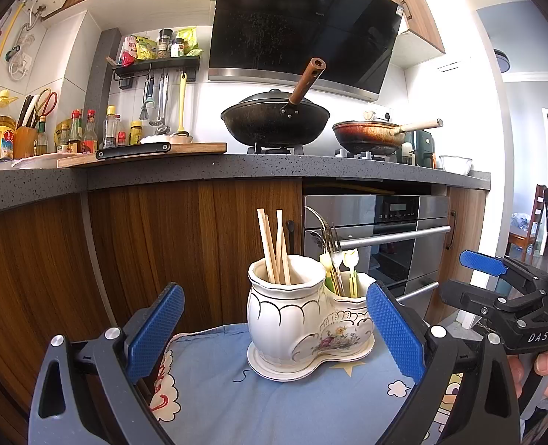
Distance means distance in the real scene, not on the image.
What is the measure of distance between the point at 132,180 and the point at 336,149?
97.2cm

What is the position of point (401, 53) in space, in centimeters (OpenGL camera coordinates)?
(77.5, 102.4, -93.0)

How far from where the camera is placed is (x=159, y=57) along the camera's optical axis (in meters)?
0.67

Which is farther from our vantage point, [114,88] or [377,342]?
[114,88]

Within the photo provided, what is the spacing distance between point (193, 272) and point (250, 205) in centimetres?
18.4

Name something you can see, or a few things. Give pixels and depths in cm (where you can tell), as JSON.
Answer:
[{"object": "white ceramic double-pot utensil holder", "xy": [302, 324], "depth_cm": 21.3}, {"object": "knife", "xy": [24, 110]}, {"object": "black wok", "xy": [276, 119], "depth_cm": 58.0}, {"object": "blue cartoon cloth", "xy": [295, 405], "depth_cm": 20.1}, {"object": "brown pan", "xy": [368, 136], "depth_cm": 74.7}, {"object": "grey countertop", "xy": [276, 165], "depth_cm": 42.2}]

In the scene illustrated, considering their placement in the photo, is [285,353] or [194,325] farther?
[194,325]

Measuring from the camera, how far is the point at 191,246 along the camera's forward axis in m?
0.44

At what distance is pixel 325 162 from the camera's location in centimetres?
44.8

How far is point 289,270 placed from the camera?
0.912 feet

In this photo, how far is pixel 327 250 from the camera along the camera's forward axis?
12.19 inches

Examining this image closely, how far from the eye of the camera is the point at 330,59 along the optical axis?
83.9cm

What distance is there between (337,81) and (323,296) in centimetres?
107.7

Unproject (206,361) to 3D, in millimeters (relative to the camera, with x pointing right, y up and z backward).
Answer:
(-93, -191, -261)

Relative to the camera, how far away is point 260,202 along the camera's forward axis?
1.501ft

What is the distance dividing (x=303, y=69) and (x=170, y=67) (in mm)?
595

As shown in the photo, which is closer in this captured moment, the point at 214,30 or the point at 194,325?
the point at 194,325

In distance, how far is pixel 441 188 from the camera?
663 mm
